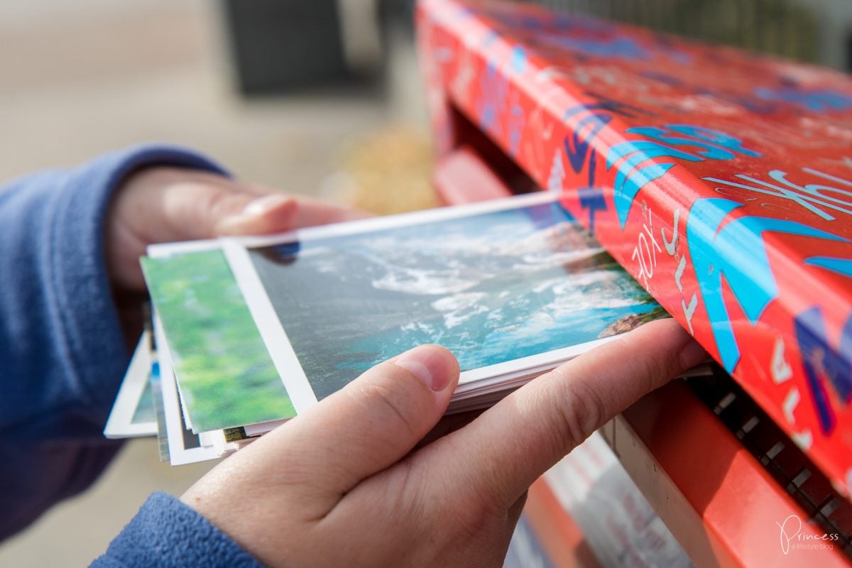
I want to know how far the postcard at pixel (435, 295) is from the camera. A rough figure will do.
356 millimeters
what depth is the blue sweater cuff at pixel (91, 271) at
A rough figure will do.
426 millimeters
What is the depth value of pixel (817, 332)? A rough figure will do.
263 millimeters
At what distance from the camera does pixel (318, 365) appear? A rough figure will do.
328 millimeters
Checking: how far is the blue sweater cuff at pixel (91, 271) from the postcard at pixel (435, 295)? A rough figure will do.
141 millimeters
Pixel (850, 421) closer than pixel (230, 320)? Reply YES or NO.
YES
